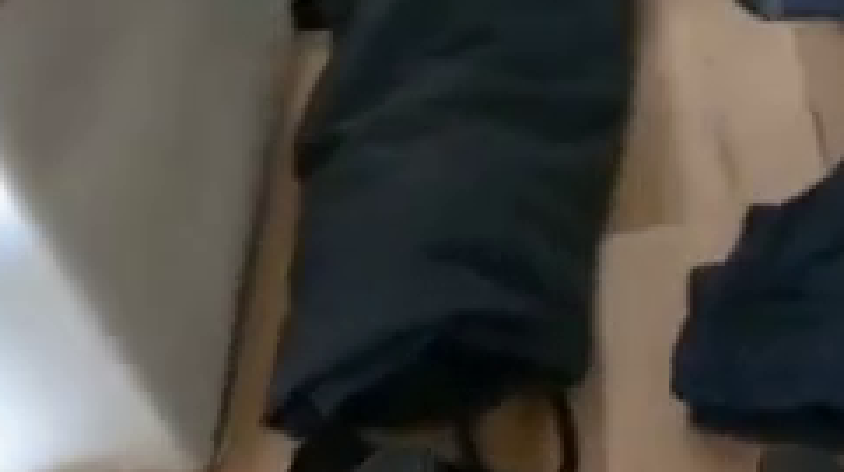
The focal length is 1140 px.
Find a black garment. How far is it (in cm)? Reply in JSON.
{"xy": [474, 96], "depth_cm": 45.5}
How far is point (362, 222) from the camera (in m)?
0.417
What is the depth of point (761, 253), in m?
0.375
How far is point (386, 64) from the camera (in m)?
0.487
